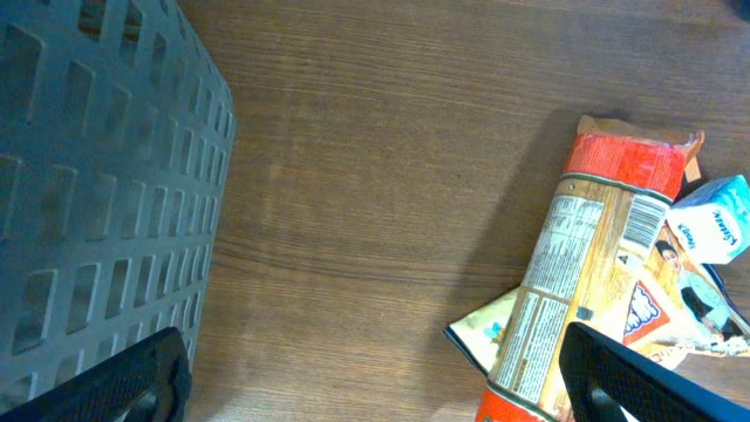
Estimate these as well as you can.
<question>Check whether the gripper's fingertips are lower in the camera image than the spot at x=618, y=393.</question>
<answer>No.</answer>
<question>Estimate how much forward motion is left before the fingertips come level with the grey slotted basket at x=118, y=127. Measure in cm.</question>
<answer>10.6 cm ahead.</answer>
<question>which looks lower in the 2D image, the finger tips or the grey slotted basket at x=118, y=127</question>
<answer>The finger tips are lower in the 2D image.</answer>
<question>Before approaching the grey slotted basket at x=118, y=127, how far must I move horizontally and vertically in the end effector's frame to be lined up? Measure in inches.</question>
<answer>Move the gripper 4.8 in to the left and 1.2 in up.</answer>
